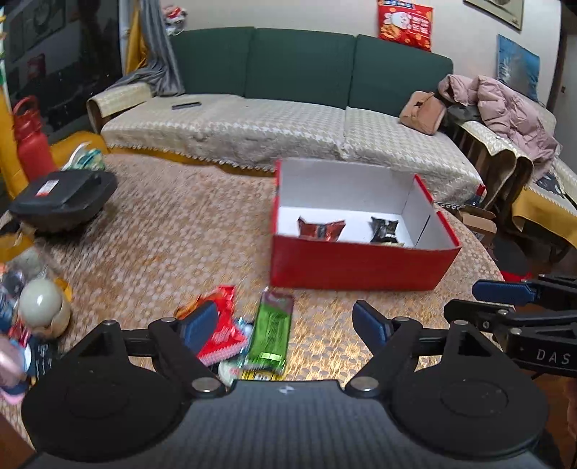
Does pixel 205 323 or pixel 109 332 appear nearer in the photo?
pixel 109 332

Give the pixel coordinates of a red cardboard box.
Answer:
[360,268]

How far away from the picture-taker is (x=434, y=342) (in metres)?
0.086

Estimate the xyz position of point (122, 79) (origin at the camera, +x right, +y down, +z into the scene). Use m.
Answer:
(-1.016, -1.001, 1.234)

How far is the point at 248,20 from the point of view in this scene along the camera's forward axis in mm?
1320

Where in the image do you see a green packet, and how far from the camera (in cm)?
(272, 331), 31.2 cm

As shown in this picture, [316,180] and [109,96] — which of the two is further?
[109,96]

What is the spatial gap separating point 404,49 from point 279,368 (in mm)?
1697

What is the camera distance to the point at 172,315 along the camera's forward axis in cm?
34.9

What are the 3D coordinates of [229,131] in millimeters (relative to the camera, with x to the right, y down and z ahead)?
(-237, -460, 1059)

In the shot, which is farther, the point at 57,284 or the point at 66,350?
the point at 57,284

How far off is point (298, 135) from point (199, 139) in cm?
44.5

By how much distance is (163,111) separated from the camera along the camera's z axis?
1222 mm

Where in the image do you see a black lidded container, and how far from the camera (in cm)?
(64, 198), 37.4 cm

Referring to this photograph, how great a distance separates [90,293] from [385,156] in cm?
104.3

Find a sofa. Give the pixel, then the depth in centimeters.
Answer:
[288,122], 106.9 centimeters

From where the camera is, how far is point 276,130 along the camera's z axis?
103.2cm

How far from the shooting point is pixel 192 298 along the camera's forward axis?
373mm

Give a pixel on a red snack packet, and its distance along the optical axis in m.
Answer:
(320, 229), 0.397 m

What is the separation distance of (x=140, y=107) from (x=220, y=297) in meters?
1.527

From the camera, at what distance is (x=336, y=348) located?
0.330 metres

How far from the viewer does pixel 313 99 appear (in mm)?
1430

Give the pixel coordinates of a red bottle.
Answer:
(32, 143)
